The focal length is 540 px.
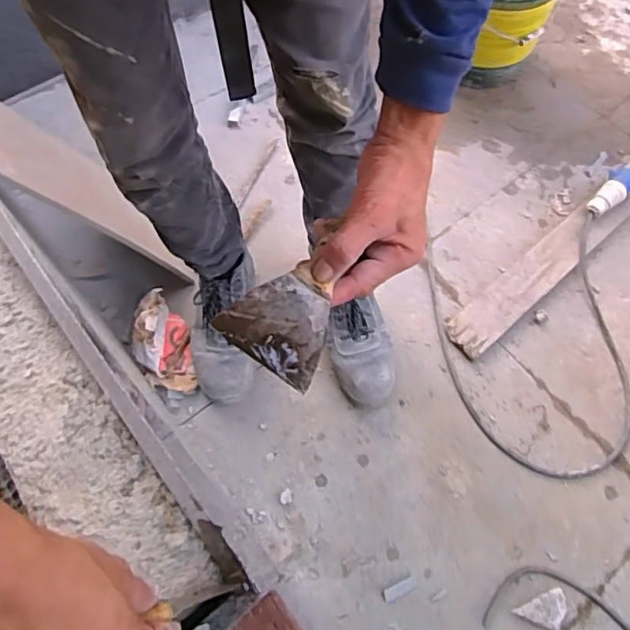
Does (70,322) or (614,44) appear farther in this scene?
(614,44)

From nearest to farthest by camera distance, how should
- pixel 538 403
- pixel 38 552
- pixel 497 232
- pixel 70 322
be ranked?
pixel 38 552
pixel 70 322
pixel 538 403
pixel 497 232

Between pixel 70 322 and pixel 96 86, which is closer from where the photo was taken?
pixel 96 86

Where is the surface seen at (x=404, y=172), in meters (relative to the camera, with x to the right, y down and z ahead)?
(0.065, -0.103, 0.380)

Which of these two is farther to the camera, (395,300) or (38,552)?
(395,300)

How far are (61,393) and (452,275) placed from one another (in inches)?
29.28

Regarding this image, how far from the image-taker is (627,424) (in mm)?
929

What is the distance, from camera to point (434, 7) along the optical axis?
0.339 meters

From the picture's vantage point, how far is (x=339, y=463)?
90.3 cm

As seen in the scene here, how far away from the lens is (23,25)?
1151mm

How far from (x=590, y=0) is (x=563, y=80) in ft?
1.269

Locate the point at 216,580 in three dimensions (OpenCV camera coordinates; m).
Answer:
(-0.087, 0.237, 0.500)

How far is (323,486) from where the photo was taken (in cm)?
88.7

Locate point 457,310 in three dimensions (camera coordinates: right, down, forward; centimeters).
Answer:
(26.9, -0.8, 100.4)

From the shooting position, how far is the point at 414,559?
0.841 m

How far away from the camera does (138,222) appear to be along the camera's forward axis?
3.402 ft

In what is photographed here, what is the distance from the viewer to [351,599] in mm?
823

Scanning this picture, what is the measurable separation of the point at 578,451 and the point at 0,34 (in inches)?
54.64

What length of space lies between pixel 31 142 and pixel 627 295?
1081 millimetres

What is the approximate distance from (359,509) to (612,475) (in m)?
0.429

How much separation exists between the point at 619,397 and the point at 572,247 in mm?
309

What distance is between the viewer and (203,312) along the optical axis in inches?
35.56

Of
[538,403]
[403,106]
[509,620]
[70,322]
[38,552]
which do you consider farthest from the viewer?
[538,403]
